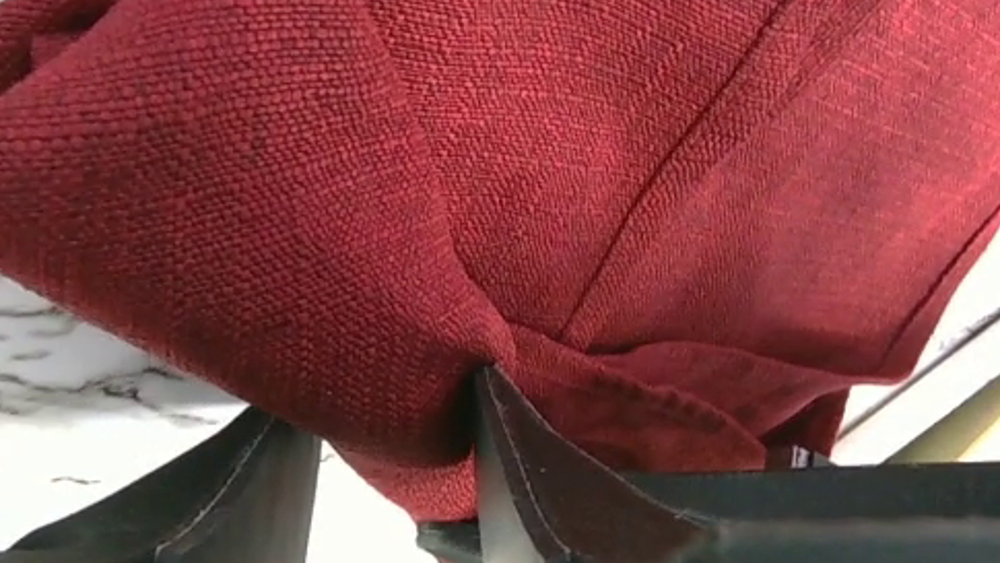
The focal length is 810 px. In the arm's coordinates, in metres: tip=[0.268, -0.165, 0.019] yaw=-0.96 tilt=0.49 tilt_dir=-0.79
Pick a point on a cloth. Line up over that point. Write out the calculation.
Cloth: at (636, 93)
Going straight down, the gripper lands at: (393, 386)
Gap right in the picture ≈ 0.050 m
Gap up in the picture ≈ 0.045 m
Picture right, in the arm's axes = (cos(yaw), sin(yaw)) = (cos(-0.96), sin(-0.96)) = (0.574, -0.819)
Picture up, in the arm's axes = (-sin(yaw), cos(yaw)) = (0.819, 0.574)
Move = gap right × picture right + gap up × picture up = 0.050 × (0.574, -0.819) + 0.045 × (0.819, 0.574) = (0.066, -0.015) m
Target = tip + move = (0.268, -0.165) + (0.066, -0.015) = (0.334, -0.180) m
Length of the move = √(0.066² + (-0.015)²) = 0.068 m
Lined up before the move (within 0.02 m)? 0.068 ≥ 0.02, so no
